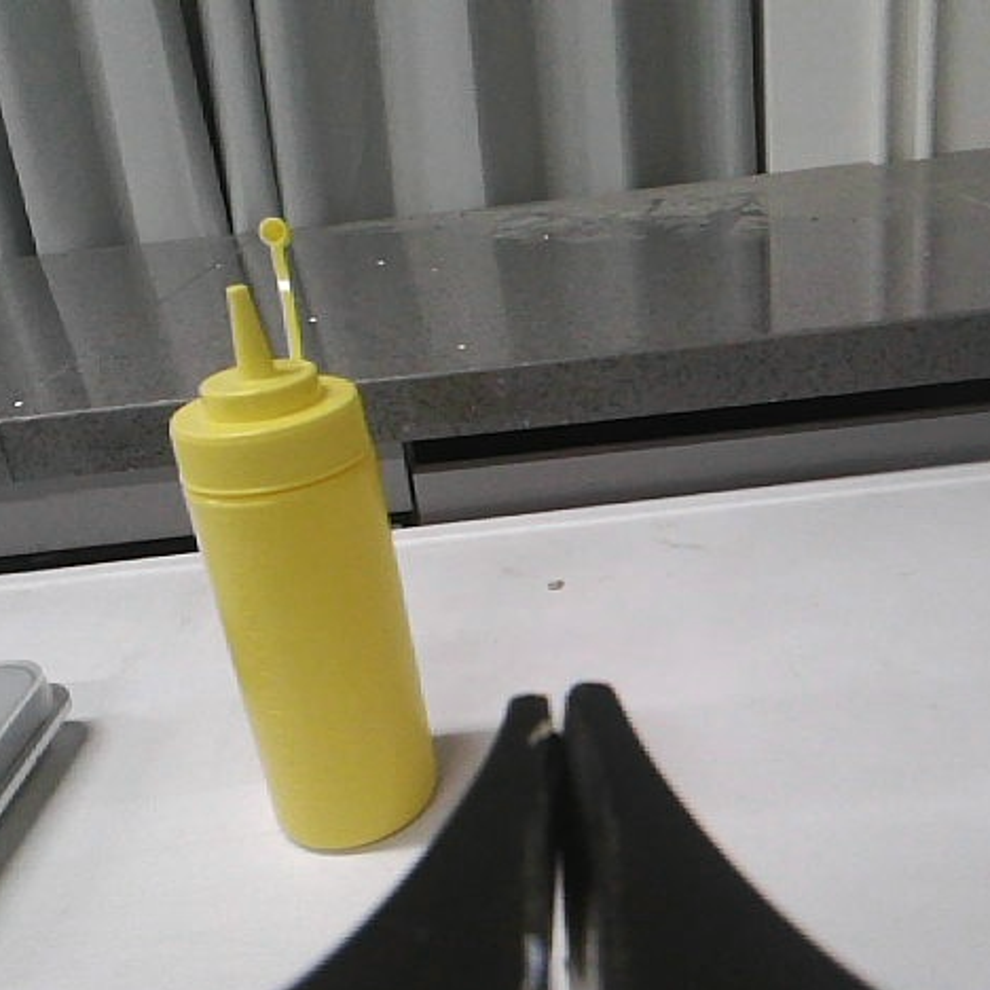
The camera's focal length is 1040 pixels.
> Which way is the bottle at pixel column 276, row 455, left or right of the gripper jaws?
Left
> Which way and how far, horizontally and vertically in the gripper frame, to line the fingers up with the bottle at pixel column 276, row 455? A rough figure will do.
Left 9 cm, down 3 cm
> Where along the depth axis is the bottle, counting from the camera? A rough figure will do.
31 cm
